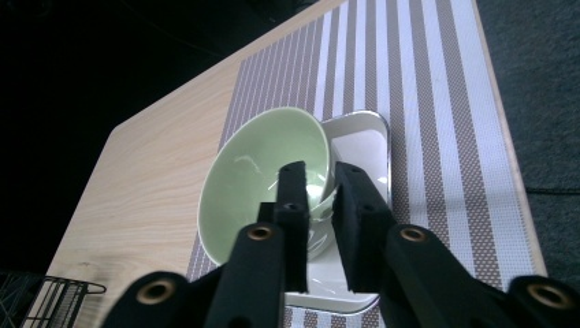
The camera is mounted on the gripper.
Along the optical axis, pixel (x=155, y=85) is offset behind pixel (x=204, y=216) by 134.2 cm.
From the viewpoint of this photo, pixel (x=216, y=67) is 51.8 cm away.
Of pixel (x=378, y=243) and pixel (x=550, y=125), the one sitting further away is pixel (x=550, y=125).
